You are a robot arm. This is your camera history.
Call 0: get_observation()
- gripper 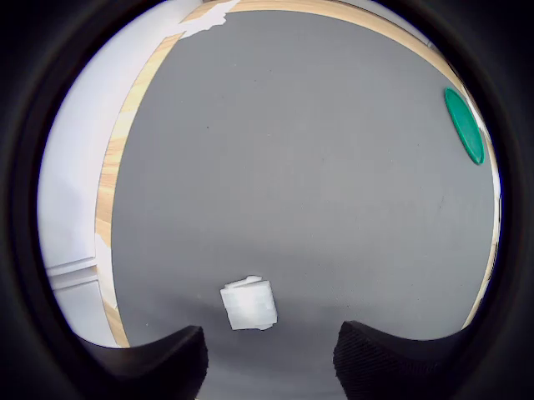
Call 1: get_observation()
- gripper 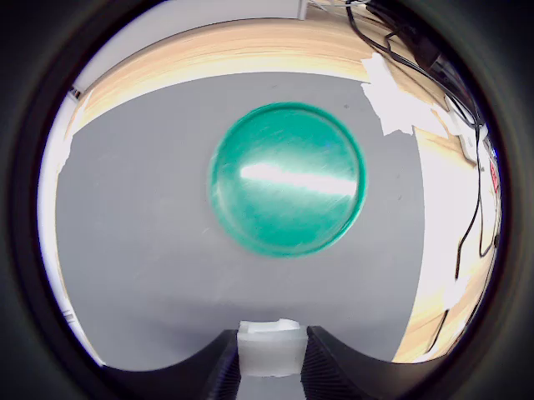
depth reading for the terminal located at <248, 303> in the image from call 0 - 0.11m
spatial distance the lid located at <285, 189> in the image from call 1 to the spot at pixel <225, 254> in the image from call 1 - 0.05m
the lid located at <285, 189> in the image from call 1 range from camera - 0.13m
